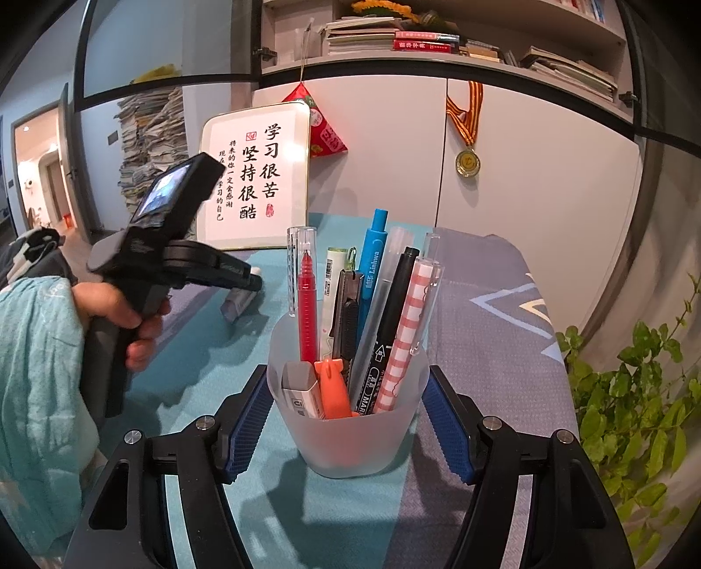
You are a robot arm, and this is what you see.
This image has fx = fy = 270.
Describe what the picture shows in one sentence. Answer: A gripper's two black jaws are on either side of a frosted cup of pens on a cloth-covered table, while a hand at the left holds another black device and a medal hangs from the cabinet behind.
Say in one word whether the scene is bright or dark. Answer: Bright
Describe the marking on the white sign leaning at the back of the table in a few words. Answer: Black Chinese characters with red seals
Can you see whether the table at (482, 307) or the medal at (468, 163) is farther from the camera? Answer: medal
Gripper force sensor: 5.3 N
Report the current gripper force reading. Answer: The gripper force reading is 5.3 N.
Give me the depth of the framed calligraphy board at (254, 180). Report lengths in cm. Answer: 36.6
what is distance of the point at (237, 302) to the camera
Report lengths in cm. Answer: 26.1
Estimate the distance between the camera and point (405, 361). Report lengths in cm. Answer: 11.6
